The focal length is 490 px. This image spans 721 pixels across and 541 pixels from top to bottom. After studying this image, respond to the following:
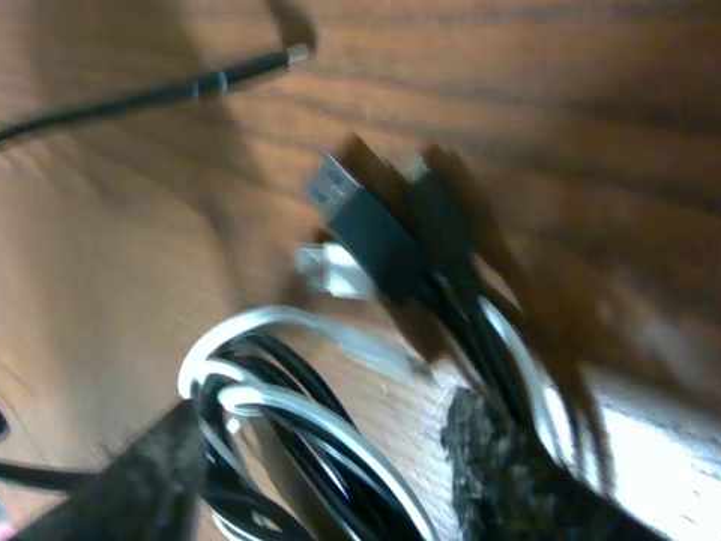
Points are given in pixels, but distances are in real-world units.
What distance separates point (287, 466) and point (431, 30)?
0.448 feet

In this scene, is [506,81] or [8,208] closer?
[506,81]

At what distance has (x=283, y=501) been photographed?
169 millimetres

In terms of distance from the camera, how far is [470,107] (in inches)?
4.20

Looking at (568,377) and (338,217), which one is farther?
(338,217)

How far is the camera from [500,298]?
4.37 inches

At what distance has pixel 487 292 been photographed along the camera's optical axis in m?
0.11

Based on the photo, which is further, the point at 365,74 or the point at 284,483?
the point at 284,483

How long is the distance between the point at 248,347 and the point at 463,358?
0.07 m

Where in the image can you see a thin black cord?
[95, 111]

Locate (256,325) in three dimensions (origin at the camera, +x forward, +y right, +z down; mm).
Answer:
(164, -36, 19)

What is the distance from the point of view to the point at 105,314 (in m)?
0.25

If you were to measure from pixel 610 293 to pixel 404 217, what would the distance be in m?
0.05

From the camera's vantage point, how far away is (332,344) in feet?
0.48

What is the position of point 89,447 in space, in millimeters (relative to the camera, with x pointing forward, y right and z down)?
(307, -180, 118)

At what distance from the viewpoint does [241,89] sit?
0.15m

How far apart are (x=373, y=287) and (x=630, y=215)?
6.1 centimetres

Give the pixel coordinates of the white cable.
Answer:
(307, 411)

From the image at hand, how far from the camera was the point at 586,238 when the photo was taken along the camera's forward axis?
9.8 centimetres
